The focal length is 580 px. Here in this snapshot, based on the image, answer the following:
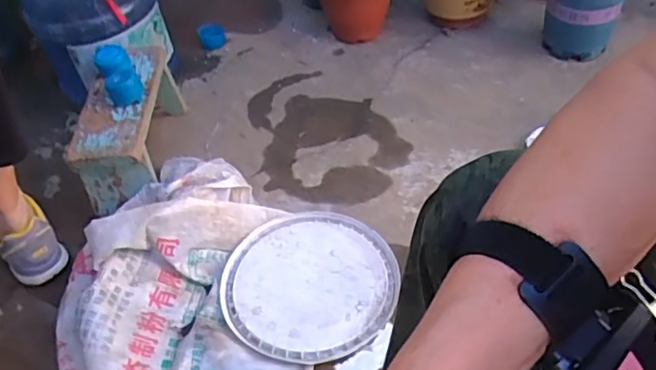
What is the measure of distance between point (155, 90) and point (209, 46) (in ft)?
1.267

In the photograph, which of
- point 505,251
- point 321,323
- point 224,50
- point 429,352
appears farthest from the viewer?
point 224,50

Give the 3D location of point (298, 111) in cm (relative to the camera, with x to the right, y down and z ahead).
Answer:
(-6.1, -15.0, 118.8)

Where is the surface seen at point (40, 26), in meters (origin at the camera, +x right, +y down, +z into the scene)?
(-0.525, -0.289, 1.067)

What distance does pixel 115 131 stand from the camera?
913 mm

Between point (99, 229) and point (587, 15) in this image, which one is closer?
point (99, 229)

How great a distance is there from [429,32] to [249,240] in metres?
0.686

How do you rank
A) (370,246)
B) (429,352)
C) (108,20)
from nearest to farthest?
1. (429,352)
2. (370,246)
3. (108,20)

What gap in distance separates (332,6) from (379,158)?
15.82 inches

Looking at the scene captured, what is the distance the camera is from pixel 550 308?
0.242 m

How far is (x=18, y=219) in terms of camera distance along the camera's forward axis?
34.22 inches

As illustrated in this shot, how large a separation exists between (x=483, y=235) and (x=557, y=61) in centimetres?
104.9

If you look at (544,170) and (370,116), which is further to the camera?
(370,116)

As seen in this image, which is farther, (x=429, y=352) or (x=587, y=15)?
(x=587, y=15)

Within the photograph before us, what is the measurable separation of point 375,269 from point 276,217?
0.609 ft

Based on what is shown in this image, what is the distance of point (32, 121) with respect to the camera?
119.6 centimetres

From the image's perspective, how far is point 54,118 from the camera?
3.938ft

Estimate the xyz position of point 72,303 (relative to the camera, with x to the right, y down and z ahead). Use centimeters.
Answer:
(-35.9, 16.7, 81.7)

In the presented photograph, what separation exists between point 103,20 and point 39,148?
0.298m

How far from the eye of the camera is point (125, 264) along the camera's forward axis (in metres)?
0.833

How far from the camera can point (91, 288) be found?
79.7cm

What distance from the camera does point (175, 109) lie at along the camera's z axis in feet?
3.847

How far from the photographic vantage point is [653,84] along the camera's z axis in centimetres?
27.2
